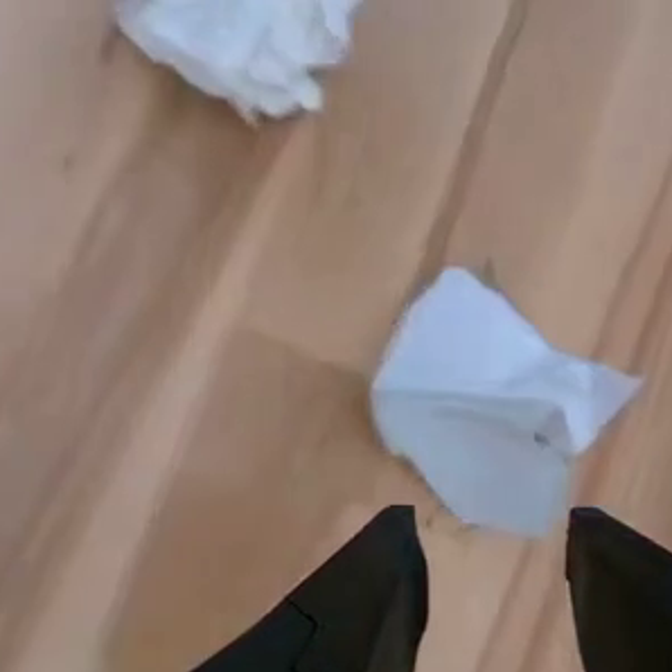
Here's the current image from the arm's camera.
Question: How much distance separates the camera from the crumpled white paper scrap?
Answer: around 20.7 cm

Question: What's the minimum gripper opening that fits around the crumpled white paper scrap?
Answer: around 6.8 cm

